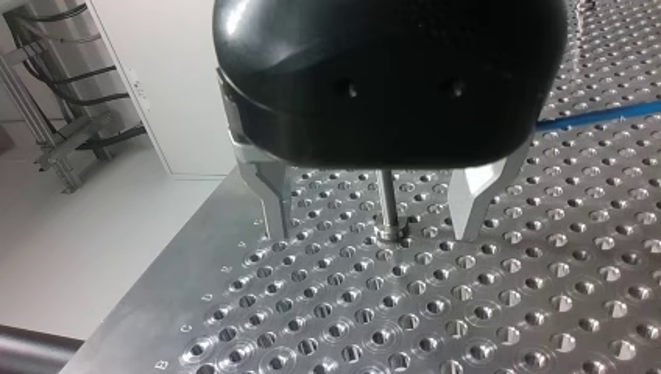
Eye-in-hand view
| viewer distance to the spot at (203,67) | 4.8 ft |
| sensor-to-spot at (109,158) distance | 6.7 ft |
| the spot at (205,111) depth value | 5.1 ft |
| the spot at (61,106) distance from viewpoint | 6.3 ft |
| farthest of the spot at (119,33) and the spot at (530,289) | The spot at (119,33) |
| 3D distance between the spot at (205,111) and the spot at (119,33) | 1.1 ft |
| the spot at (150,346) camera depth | 0.7 ft |
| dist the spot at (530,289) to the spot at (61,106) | 6.9 ft |
